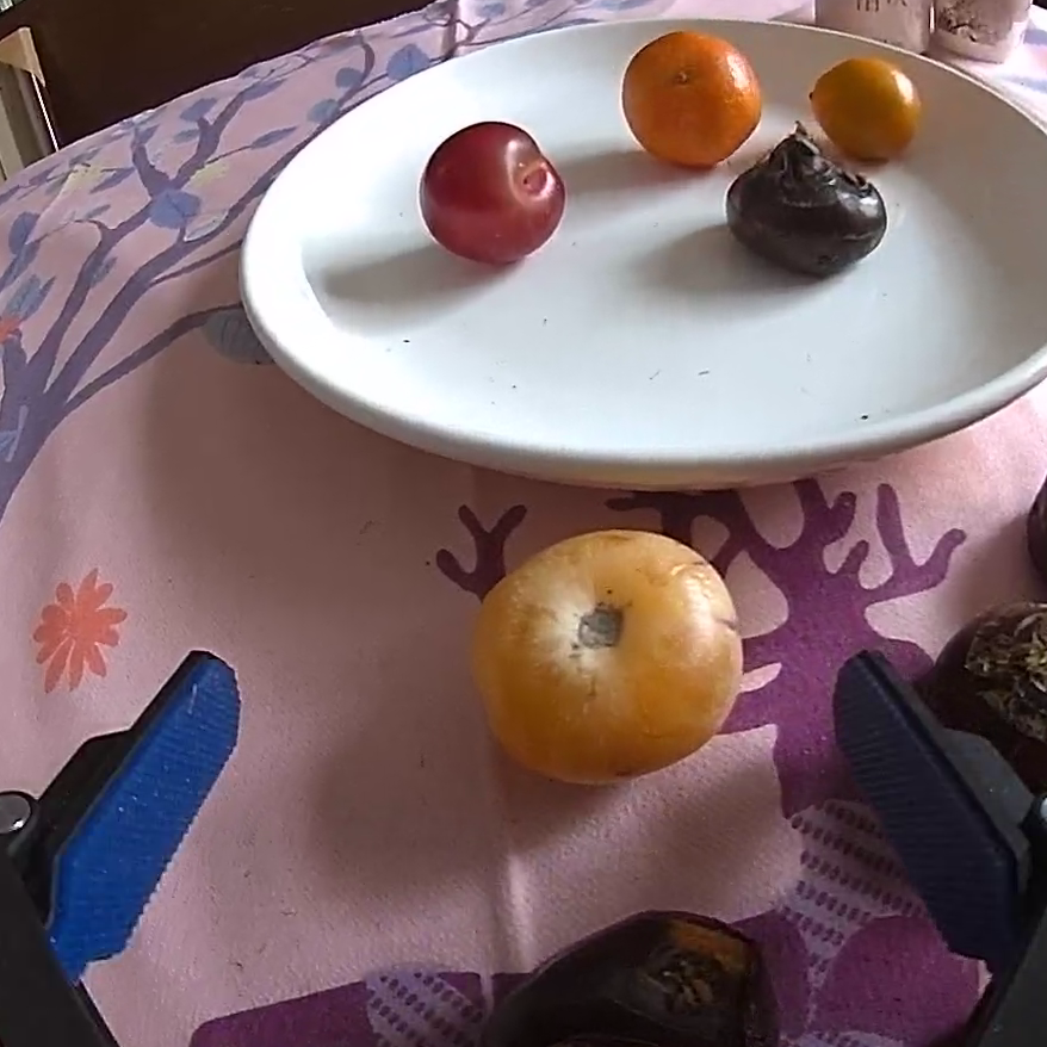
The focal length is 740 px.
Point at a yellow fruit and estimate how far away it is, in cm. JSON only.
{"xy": [605, 654], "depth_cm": 10.2}
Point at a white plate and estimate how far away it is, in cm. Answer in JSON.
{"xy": [640, 401], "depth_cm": 16.5}
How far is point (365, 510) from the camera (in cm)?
16.7
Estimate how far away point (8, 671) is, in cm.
15.0
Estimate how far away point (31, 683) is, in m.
0.15
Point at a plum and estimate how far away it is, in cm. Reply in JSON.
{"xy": [491, 192], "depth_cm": 18.7}
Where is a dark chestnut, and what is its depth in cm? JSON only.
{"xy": [634, 1045], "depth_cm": 7.3}
